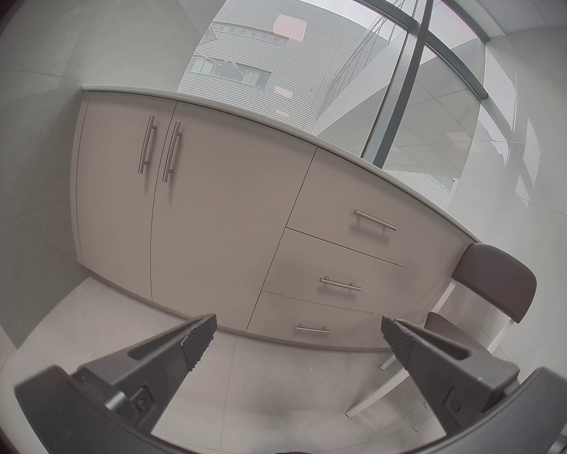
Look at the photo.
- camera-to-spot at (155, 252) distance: 48.3 cm
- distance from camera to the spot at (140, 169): 37.6 cm
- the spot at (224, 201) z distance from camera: 43.9 cm
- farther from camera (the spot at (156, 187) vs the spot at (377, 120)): the spot at (377, 120)
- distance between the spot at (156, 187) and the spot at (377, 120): 111.5 cm
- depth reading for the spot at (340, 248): 49.4 cm
